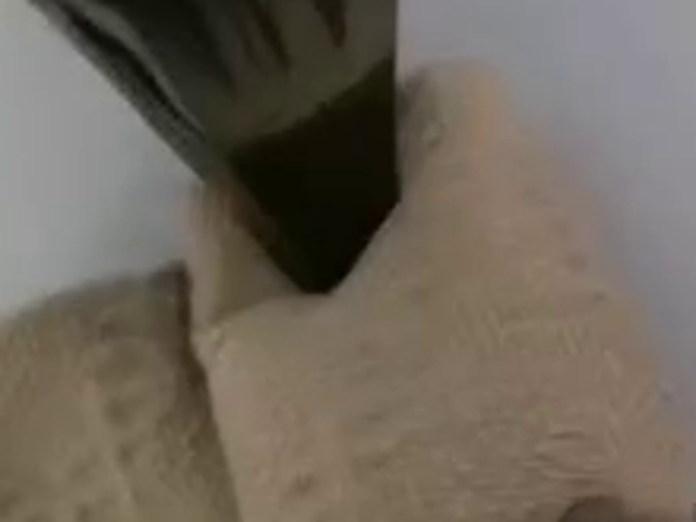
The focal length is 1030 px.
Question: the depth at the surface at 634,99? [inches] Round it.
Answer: 7 inches.

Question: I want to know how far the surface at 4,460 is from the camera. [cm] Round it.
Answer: 14 centimetres.

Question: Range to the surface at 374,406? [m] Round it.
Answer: 0.12 metres.

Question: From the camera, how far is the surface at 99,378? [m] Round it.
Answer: 0.14 metres.

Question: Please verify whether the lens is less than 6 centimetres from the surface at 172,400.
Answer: No.

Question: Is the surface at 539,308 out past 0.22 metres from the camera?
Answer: No.

